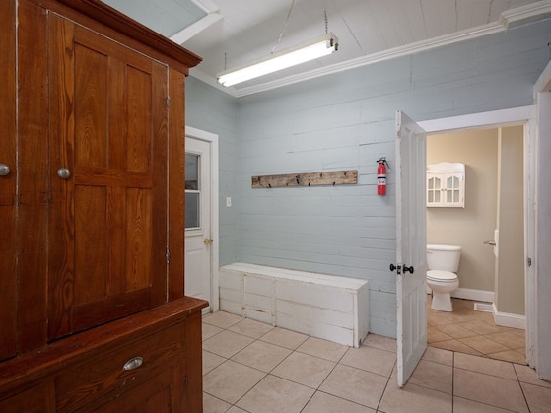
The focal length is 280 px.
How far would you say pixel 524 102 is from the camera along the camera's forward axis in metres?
2.29

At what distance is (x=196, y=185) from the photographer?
348 centimetres

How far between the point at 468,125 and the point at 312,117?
1583 millimetres

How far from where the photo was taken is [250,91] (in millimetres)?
3715

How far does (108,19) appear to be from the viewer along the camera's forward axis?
46.6 inches

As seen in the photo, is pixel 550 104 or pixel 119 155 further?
pixel 550 104

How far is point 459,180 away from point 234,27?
11.9 ft

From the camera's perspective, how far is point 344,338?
274 cm

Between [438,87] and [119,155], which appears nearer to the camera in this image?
[119,155]

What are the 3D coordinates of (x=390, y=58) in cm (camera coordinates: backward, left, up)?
(-284, -119, 153)

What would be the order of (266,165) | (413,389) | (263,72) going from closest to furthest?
(413,389) → (263,72) → (266,165)

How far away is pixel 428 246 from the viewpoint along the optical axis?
4.01m

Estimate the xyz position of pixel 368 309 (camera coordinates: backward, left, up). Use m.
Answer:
(-2.94, -0.99, -1.10)

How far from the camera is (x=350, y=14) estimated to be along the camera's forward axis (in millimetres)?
2284

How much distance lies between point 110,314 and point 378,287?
2.49m

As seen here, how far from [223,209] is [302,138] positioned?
1.38 meters

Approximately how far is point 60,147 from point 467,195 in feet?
15.3

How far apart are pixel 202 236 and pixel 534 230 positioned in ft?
10.8

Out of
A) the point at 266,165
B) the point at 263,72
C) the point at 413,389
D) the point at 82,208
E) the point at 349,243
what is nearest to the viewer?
the point at 82,208

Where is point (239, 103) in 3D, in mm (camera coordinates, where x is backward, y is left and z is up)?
(-3898, 506, 1447)

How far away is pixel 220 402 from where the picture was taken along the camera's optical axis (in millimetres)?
1960

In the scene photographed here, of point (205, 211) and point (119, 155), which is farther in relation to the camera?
point (205, 211)

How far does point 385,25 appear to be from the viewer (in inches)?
95.2
